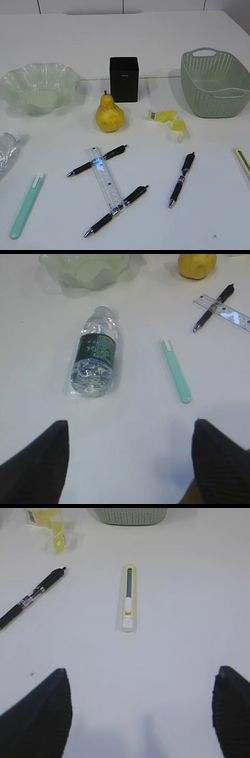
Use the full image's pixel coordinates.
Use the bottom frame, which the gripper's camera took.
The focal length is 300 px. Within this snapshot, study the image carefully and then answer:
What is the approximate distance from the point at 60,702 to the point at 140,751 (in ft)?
0.77

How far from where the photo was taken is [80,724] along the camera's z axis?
13.23 inches

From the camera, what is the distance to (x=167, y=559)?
47.6cm

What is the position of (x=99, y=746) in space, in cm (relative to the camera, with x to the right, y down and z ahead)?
(-2.6, 11.6, 32.2)

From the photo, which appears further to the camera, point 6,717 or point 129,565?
point 129,565

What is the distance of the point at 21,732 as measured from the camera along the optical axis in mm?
79

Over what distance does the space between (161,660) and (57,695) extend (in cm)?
27.9

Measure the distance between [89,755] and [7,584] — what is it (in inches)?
11.04

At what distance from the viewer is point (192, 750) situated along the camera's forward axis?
315mm

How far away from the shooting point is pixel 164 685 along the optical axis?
0.35 metres

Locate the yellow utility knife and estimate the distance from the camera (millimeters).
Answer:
(129, 597), 421 millimeters

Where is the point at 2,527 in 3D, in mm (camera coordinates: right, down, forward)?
(-217, -189, 543)

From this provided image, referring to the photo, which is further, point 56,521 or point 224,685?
point 56,521

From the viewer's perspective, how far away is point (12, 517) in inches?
22.02

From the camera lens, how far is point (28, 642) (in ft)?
1.30

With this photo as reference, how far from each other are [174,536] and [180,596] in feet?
0.45

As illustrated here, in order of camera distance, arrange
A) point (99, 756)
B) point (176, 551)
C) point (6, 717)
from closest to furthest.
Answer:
point (6, 717) < point (99, 756) < point (176, 551)

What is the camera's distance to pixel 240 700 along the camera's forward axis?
3.60 inches
